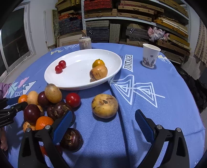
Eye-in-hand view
[request] I'm wondering whether the yellow speckled fruit at pixel x=104, y=106 is less wide than 20 millimeters. Return a boolean.
[reply] false
